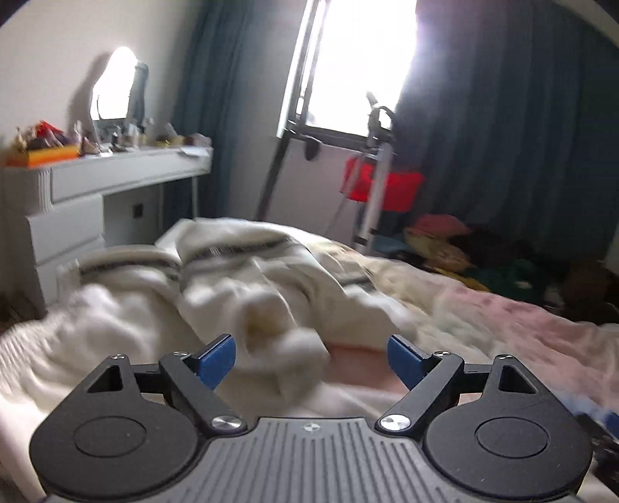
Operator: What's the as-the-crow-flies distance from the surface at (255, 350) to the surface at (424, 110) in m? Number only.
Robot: 1.477
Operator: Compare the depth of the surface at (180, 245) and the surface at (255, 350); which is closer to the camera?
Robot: surface at (255, 350)
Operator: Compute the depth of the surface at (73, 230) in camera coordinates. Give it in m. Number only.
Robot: 0.792
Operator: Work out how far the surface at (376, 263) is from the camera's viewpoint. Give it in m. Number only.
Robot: 0.625
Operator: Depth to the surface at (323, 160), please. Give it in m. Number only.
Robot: 1.597
